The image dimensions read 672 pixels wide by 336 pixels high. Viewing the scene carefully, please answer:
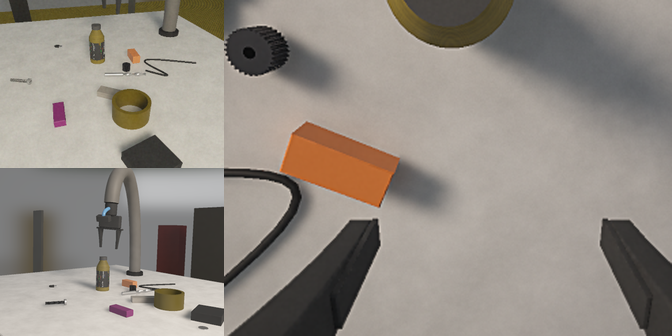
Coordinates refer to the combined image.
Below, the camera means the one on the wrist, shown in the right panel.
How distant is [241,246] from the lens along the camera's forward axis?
317 mm

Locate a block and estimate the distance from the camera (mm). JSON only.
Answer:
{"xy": [339, 164], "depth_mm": 259}

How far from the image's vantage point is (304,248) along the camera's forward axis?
31.6cm

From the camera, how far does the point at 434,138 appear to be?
0.280 m

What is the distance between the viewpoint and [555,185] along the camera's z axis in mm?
290

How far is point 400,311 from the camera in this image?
0.336 m

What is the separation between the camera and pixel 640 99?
264 millimetres

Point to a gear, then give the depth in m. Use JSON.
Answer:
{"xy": [264, 45], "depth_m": 0.238}
